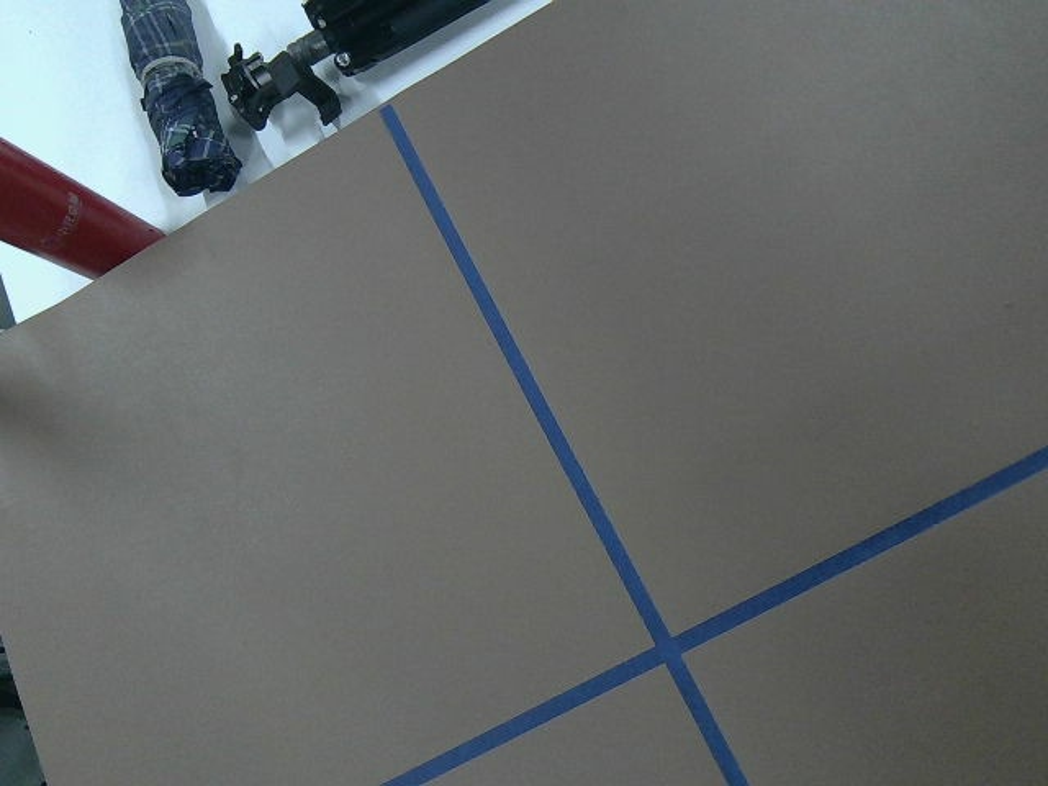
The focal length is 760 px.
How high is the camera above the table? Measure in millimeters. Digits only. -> 453
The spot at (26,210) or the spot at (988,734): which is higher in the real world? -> spot at (26,210)
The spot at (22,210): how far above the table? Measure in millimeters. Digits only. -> 47
